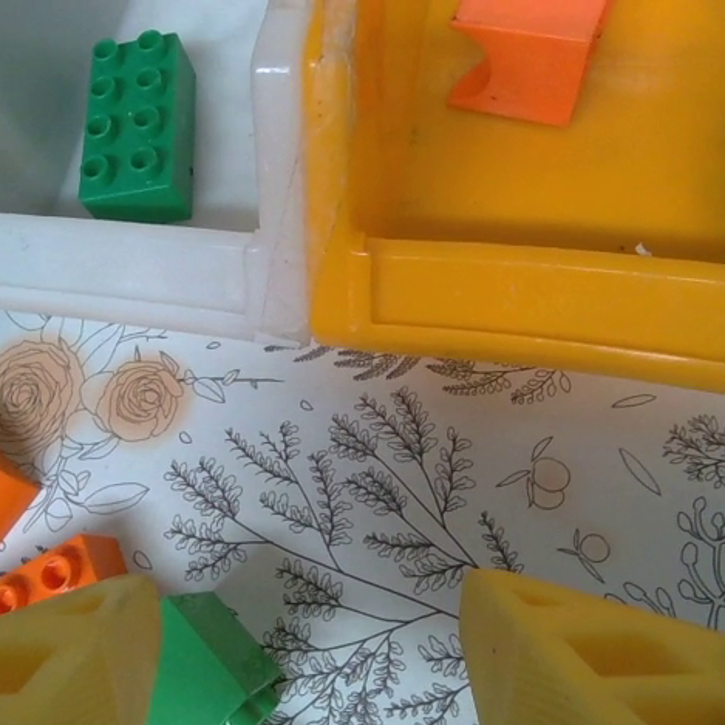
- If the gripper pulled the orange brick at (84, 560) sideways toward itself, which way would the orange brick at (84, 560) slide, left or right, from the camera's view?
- Right.
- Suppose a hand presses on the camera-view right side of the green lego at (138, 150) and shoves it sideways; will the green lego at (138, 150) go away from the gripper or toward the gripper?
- Away from the gripper.
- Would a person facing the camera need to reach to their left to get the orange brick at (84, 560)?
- No.
